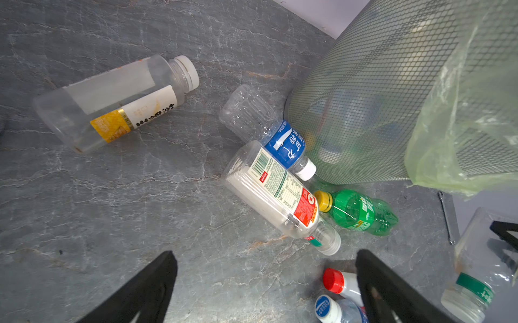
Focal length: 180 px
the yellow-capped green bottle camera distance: 29.3 cm
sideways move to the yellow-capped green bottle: 15.7 cm to the right
